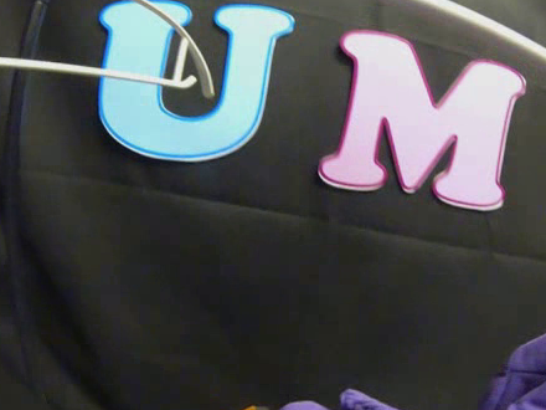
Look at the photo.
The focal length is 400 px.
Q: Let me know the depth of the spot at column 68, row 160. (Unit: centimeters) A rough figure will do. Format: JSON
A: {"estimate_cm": 60}
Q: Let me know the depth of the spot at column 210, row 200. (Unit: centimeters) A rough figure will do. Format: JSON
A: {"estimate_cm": 62}
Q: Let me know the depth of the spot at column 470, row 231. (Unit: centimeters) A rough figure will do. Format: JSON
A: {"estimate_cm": 64}
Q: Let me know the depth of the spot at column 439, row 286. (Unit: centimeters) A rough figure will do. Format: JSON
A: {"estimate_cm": 66}
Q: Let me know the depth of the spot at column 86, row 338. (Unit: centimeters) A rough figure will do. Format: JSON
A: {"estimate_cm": 66}
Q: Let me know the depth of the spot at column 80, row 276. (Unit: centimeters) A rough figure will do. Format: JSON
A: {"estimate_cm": 64}
